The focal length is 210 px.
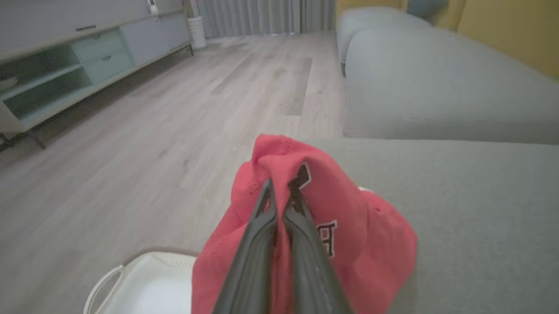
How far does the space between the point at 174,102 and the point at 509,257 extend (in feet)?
5.862

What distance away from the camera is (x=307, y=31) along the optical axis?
3.223 m

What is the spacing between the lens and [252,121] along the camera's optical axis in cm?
125.0

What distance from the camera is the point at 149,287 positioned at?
49.8cm

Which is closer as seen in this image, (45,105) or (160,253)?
(160,253)

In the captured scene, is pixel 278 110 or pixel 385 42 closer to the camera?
pixel 385 42

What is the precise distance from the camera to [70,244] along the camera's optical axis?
703 mm

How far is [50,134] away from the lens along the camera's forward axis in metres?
1.349

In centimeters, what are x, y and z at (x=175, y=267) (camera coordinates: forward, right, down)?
(52.8, -26.1, 25.5)

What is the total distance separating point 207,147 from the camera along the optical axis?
108.0 centimetres

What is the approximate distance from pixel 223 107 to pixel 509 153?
1374 millimetres

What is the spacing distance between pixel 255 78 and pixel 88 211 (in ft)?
4.796

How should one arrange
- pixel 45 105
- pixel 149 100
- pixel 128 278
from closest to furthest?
pixel 128 278 < pixel 45 105 < pixel 149 100

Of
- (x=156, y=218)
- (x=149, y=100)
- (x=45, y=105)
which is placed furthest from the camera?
(x=149, y=100)

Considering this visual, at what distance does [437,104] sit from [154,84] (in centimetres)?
218.3

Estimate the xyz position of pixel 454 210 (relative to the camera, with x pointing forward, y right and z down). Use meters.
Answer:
(0.254, 0.213, 0.054)

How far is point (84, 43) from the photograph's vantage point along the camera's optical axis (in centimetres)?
138.7

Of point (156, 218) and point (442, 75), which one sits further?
point (156, 218)

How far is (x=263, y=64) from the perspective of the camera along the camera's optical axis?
2107mm

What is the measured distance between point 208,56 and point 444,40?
241.4cm

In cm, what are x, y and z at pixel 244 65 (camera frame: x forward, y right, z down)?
(213.4, -35.3, -102.1)

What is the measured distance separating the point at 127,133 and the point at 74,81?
26.47 inches

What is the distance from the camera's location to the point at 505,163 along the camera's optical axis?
0.309 m
